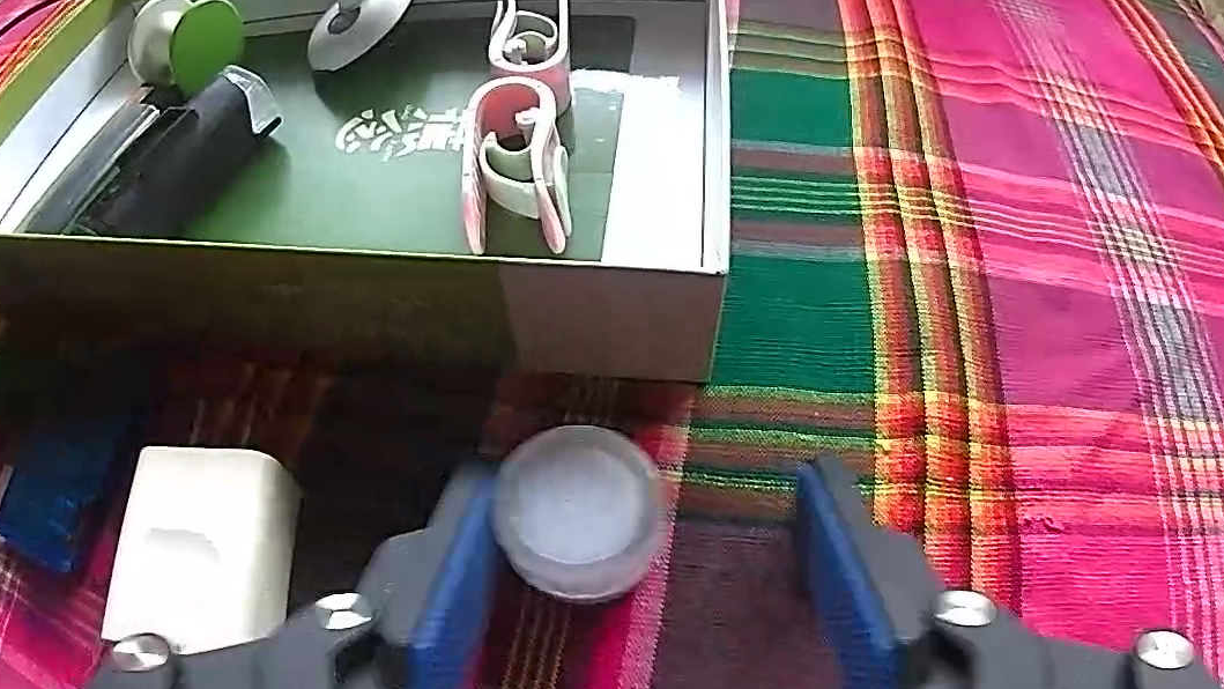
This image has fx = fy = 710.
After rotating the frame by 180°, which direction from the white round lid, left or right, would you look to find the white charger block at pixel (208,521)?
right
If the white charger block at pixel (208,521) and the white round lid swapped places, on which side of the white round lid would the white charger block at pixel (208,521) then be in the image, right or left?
right
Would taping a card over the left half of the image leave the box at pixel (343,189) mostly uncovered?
no
